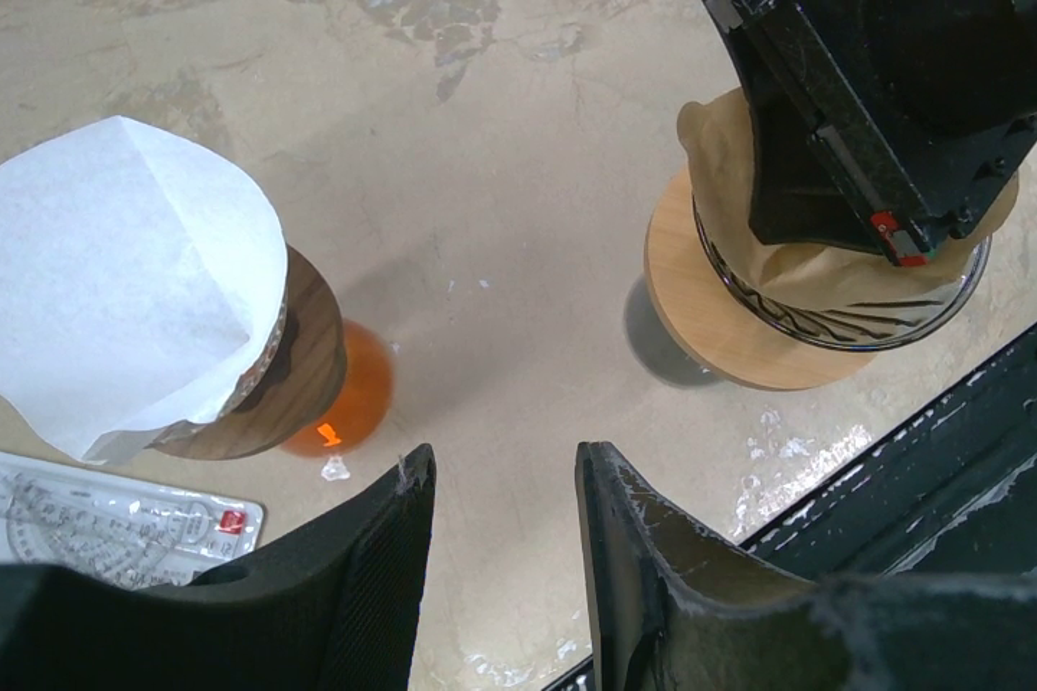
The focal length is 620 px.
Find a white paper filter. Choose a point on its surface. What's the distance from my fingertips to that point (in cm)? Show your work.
Where the fingertips would meet: pixel (518, 456), depth ≈ 14.8 cm
White paper filter: pixel (104, 275), depth ≈ 20.7 cm
Forward = object depth - fingertip depth = 20.7 - 14.8 = 5.9 cm
Right of the fingertips ≈ -14.3 cm
Down from the fingertips ≈ -5.1 cm
Distance = √(forward² + right² + down²) = √(5.9² + (-14.3)² + (-5.1)²) = 16.3 cm
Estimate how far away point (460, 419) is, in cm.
39.6
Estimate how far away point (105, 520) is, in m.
0.369
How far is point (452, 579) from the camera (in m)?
0.376
